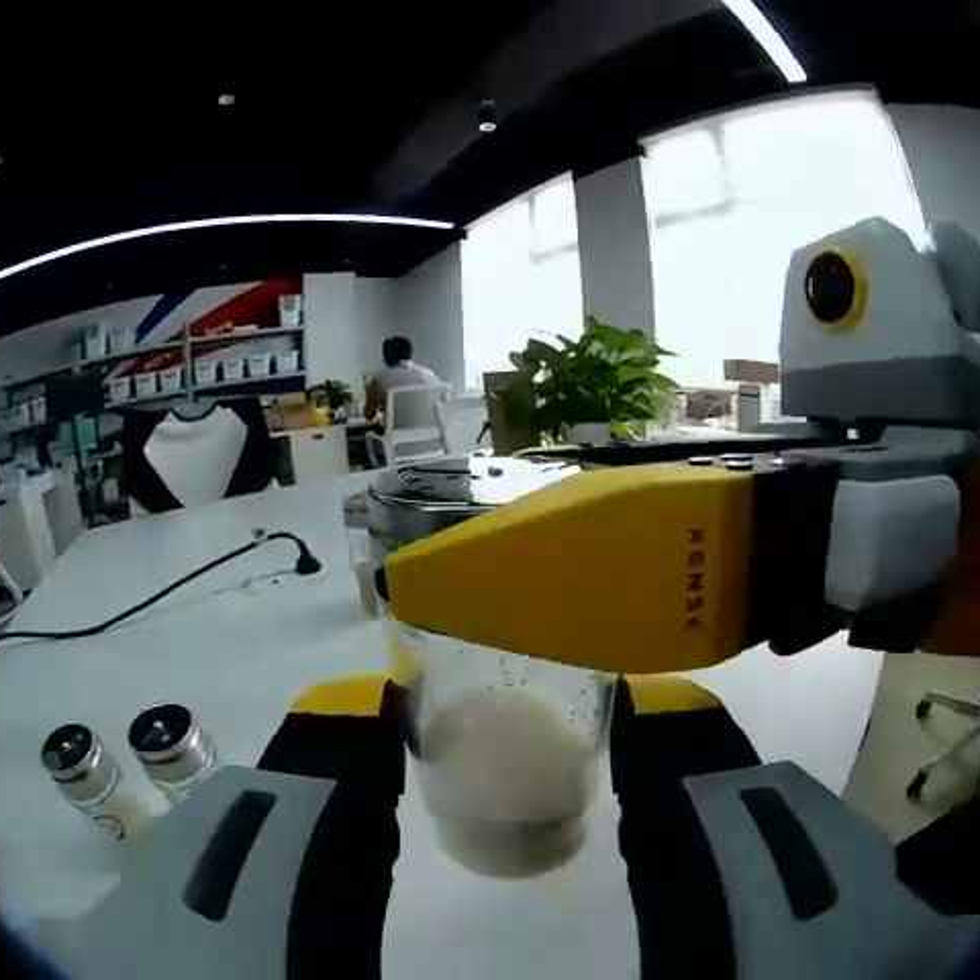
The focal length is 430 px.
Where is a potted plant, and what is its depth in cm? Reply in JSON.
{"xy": [589, 386], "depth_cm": 87.6}
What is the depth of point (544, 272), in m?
3.275
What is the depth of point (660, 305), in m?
2.492
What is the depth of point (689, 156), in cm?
197.2
